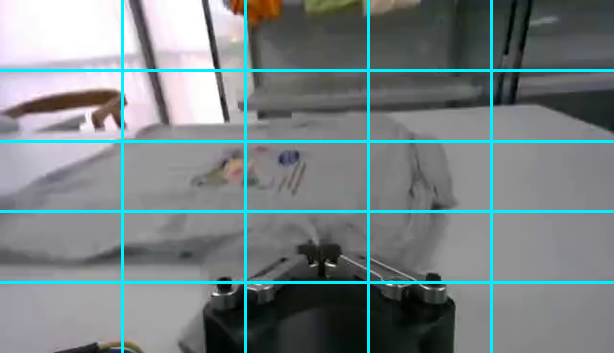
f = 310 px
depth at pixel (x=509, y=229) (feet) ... 0.9
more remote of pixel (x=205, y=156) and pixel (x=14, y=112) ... pixel (x=14, y=112)
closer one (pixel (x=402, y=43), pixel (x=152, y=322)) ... pixel (x=152, y=322)
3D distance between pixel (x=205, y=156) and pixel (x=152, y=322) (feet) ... 1.0
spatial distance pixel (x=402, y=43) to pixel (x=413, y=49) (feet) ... 0.2
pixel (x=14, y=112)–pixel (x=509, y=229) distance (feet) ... 6.7
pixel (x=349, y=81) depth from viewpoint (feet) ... 4.6
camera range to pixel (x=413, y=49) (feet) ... 4.6
